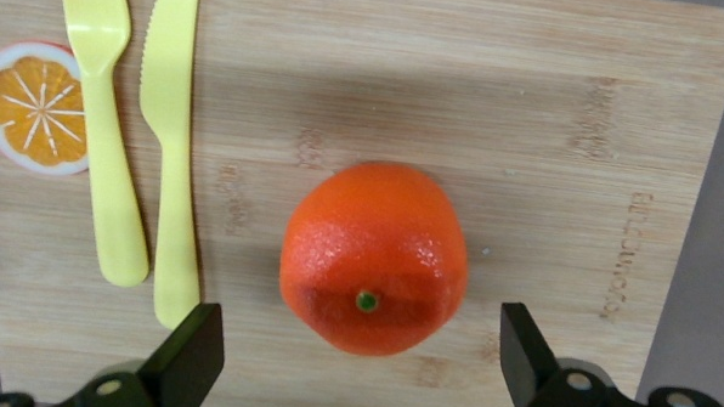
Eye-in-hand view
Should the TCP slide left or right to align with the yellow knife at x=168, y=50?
left

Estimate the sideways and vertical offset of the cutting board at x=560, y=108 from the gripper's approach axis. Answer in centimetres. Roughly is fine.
right by 8 cm / up by 7 cm

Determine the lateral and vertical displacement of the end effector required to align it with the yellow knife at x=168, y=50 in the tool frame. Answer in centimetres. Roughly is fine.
left by 8 cm / up by 9 cm

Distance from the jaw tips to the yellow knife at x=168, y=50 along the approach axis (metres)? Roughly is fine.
about 0.04 m

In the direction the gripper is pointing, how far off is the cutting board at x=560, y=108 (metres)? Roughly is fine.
about 0.05 m

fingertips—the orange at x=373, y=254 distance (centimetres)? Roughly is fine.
about 2 cm

